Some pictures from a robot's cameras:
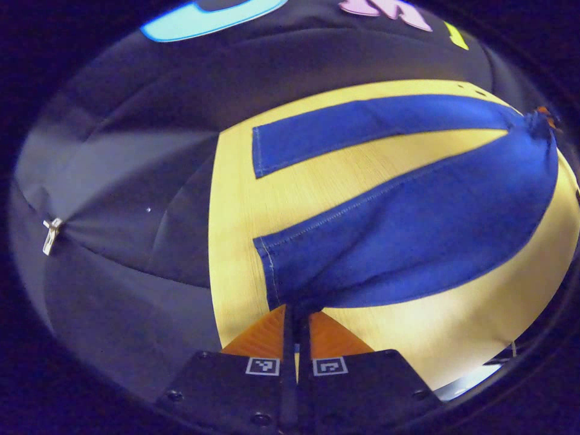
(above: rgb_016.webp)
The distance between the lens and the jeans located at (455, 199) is 0.163 m.
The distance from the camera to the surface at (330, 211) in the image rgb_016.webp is 0.214 m.
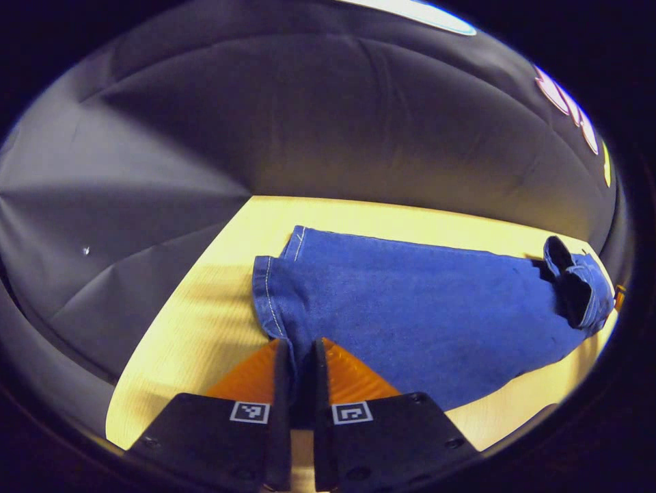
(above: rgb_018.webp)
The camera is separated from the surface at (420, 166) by 0.269 m.
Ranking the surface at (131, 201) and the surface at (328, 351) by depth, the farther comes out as the surface at (131, 201).
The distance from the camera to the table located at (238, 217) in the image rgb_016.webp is 0.261 m.
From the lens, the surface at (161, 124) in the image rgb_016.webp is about 0.344 m away.
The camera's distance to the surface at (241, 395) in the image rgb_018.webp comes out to 0.064 m.
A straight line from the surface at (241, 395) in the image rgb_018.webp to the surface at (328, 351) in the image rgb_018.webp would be 0.059 m long.
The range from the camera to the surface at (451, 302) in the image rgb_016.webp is 0.117 m.
